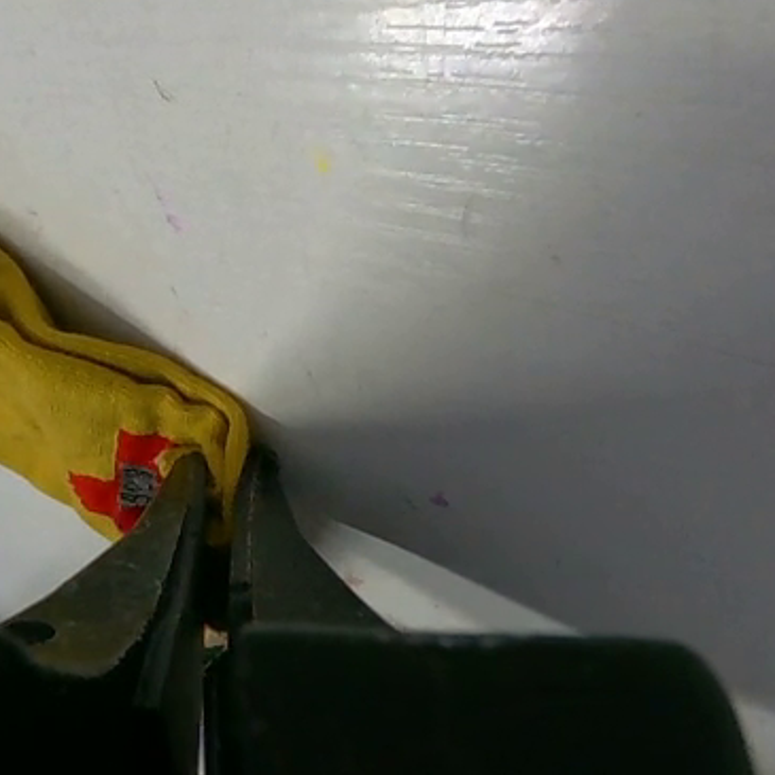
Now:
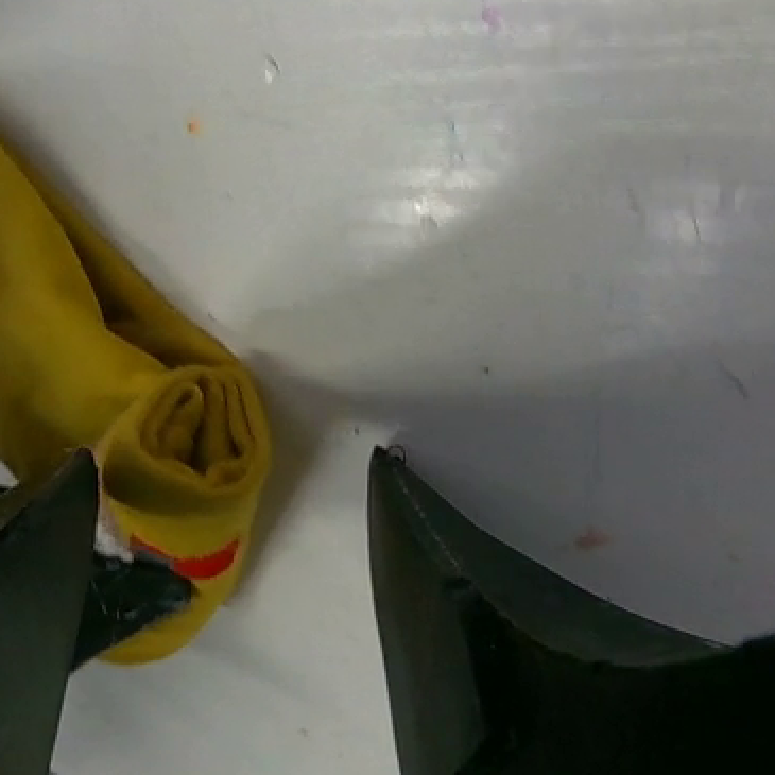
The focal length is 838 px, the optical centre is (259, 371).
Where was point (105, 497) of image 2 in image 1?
on the gripper
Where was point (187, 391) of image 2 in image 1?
moved
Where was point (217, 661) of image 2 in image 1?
hidden
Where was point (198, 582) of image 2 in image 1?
moved
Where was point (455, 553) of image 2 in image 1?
on the gripper
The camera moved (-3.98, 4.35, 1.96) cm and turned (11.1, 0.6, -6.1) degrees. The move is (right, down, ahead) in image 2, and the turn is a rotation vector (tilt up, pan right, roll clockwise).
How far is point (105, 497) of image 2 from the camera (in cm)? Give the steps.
In image 1: it moves with the camera, so can't triangulate
Estimated depth ~ 15.7 cm
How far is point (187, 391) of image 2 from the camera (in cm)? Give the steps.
In image 1: it moved, so can't triangulate
Estimated depth ~ 15.5 cm
